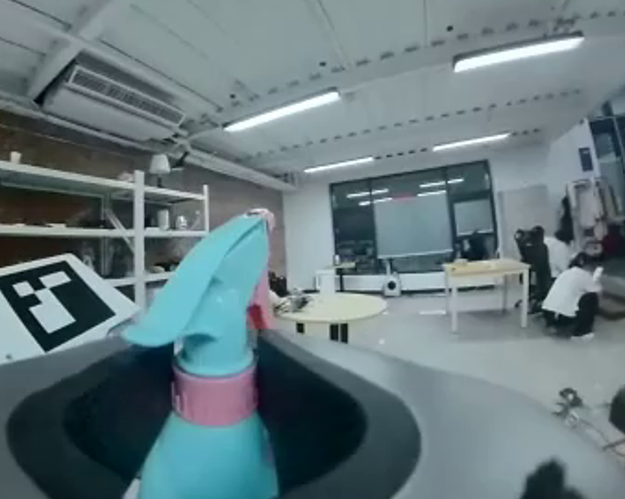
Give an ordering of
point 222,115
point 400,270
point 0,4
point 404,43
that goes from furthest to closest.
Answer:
point 400,270, point 222,115, point 404,43, point 0,4

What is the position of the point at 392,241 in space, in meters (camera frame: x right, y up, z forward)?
(1.799, 0.162, 6.524)

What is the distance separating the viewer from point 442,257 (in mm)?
6307

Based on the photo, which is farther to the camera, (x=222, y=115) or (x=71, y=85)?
(x=222, y=115)

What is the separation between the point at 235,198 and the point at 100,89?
11.552ft

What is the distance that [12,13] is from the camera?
0.686 metres

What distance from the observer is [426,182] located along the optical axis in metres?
6.209

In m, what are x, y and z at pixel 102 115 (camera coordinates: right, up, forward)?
(-1.997, 1.297, 1.977)

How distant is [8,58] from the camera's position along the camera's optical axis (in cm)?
104.4

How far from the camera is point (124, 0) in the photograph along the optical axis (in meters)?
0.949

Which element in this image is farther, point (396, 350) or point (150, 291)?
point (396, 350)

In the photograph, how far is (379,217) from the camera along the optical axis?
6.544 meters

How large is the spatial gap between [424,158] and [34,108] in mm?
6915

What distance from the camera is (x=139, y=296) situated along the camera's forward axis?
2.259 meters

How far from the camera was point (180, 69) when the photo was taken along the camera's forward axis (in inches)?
81.56

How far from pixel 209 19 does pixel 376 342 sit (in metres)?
4.012

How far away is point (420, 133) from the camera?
4526 mm

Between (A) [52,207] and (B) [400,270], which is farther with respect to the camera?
(B) [400,270]

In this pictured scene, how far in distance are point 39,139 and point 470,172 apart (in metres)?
7.470

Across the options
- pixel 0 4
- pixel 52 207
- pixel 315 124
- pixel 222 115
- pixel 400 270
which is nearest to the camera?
pixel 0 4

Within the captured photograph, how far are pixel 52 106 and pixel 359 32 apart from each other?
9.530ft

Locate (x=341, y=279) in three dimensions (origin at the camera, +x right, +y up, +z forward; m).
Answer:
(0.672, -0.710, 6.826)

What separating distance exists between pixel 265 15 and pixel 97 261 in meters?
2.808
